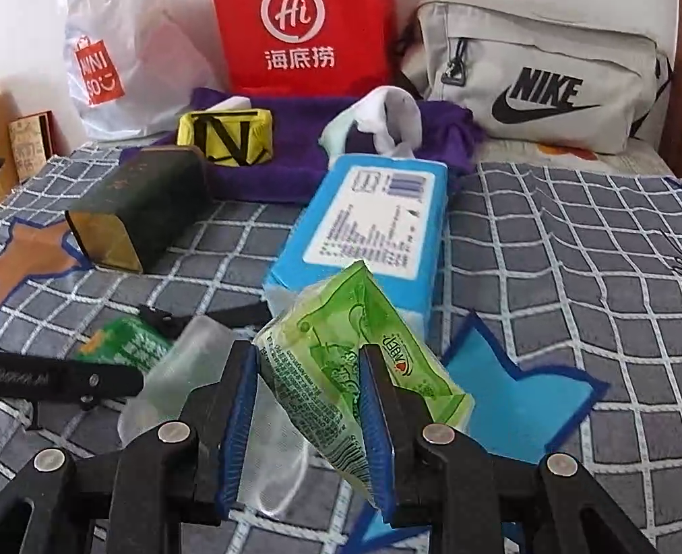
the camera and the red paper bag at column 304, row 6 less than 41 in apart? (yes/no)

yes

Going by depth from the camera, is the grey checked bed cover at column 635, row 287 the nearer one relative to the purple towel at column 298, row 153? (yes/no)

yes

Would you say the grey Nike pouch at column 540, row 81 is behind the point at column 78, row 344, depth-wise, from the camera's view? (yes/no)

yes

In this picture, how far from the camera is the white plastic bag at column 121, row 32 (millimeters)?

approx. 418 mm

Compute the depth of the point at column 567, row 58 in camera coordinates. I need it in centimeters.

approx. 40.3 cm

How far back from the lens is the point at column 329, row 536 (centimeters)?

approx. 17.0 cm

